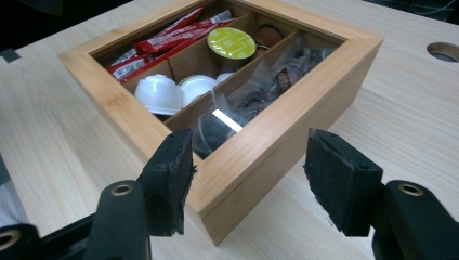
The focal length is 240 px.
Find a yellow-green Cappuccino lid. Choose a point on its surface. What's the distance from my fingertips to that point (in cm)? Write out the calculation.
Where the fingertips would meet: at (247, 143), depth ~ 11.2 cm
Yellow-green Cappuccino lid: at (230, 41), depth ~ 25.6 cm
Ahead = object depth - fingertip depth = 25.6 - 11.2 = 14.4 cm
Right of the fingertips ~ -0.8 cm
Down from the fingertips ~ -10.2 cm
Distance = sqrt(ahead**2 + right**2 + down**2) = sqrt(14.4**2 + (-0.8)**2 + (-10.2)**2) = 17.7 cm
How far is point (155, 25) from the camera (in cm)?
27.0
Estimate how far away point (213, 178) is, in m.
0.142
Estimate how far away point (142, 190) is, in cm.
6.7
